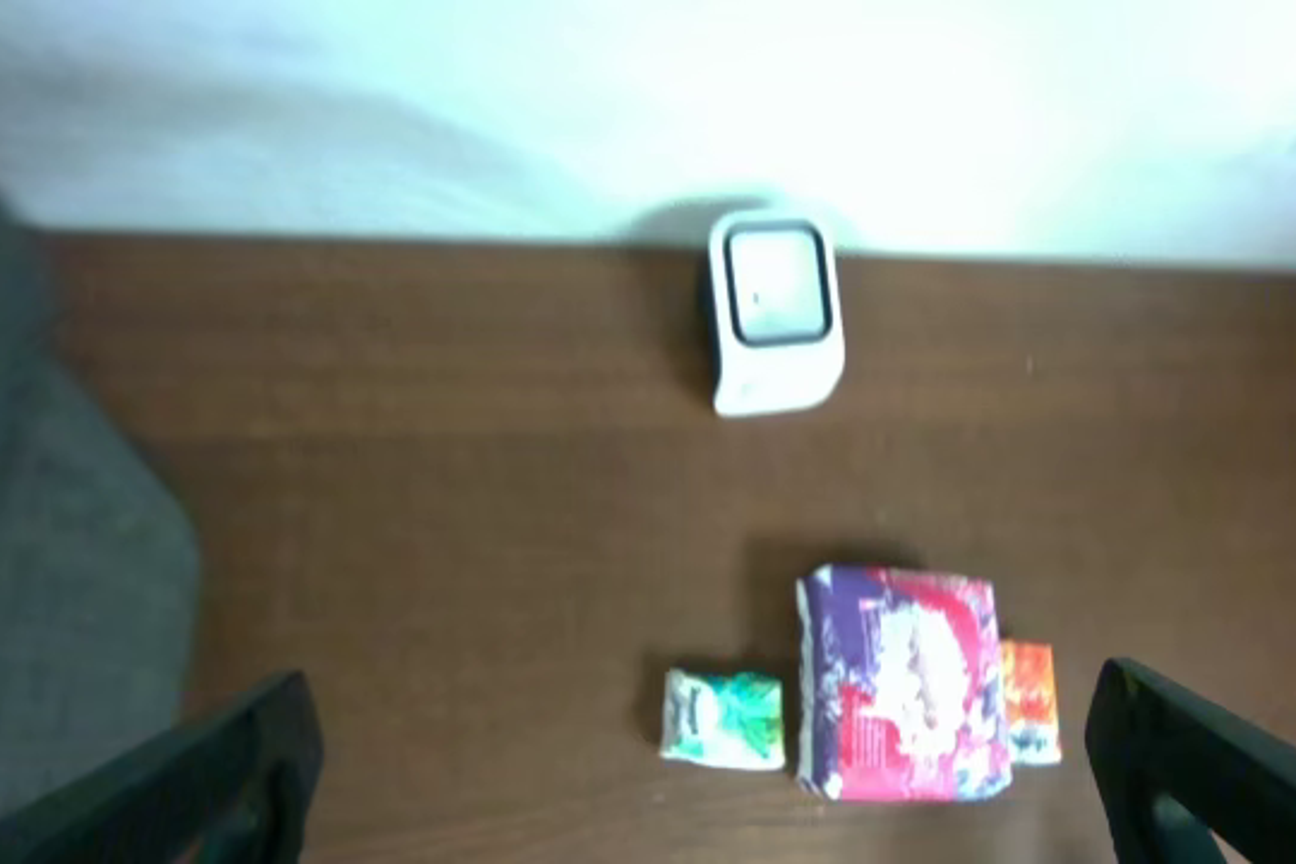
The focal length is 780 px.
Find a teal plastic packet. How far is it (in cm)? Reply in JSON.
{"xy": [721, 733], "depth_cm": 46.0}
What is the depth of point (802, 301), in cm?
53.6
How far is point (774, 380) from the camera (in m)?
0.536
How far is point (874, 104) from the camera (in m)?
0.496
